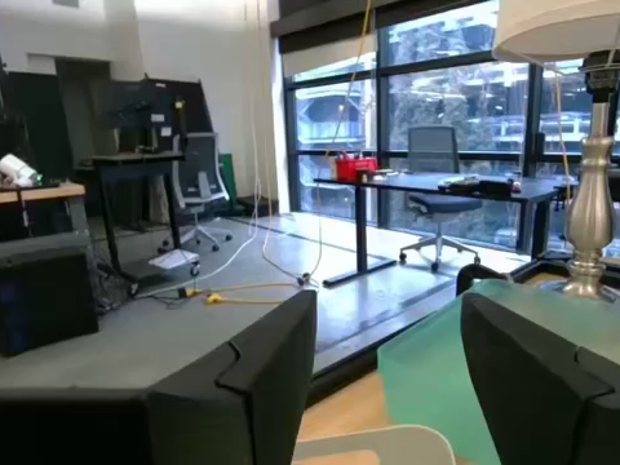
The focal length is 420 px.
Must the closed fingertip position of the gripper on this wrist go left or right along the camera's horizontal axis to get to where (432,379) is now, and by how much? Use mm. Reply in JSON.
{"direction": "right", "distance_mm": 80}

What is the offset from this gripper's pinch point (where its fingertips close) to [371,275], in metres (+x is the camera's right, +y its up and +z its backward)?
(0.442, -0.302, -2.977)

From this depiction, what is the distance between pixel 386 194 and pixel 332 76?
1360 mm

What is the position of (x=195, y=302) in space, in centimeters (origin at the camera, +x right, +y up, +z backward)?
(-72.7, -45.4, -276.3)

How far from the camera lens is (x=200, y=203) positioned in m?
3.661

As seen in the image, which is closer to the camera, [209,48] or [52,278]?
[52,278]

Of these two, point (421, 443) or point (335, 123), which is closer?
point (421, 443)

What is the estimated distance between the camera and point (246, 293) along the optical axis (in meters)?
2.854

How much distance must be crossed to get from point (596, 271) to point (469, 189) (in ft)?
5.105

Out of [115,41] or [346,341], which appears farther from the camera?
[115,41]

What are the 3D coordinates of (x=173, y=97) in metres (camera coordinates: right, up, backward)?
(-0.918, 0.919, -2.942)

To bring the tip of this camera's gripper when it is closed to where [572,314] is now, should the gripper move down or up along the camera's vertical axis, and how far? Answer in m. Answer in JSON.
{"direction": "down", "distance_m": 0.074}

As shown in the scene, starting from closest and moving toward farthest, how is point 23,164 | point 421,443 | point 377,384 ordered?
point 421,443, point 377,384, point 23,164

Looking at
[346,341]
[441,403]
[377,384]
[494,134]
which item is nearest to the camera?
[441,403]

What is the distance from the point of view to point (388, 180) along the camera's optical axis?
249.3 centimetres

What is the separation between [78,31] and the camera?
13.532ft

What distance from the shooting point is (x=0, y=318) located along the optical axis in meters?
2.203

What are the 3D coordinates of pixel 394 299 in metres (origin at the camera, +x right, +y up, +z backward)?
(0.553, -0.432, -2.673)

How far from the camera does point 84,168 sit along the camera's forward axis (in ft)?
10.127

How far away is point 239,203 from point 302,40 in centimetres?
193.0

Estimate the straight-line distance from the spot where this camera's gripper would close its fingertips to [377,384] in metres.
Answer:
0.359

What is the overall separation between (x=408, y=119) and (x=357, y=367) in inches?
145.04

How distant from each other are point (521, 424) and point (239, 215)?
500.1 centimetres

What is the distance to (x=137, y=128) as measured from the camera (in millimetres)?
3027

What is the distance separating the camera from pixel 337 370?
435 millimetres

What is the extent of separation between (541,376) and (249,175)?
5030 millimetres

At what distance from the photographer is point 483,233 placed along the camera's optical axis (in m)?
3.428
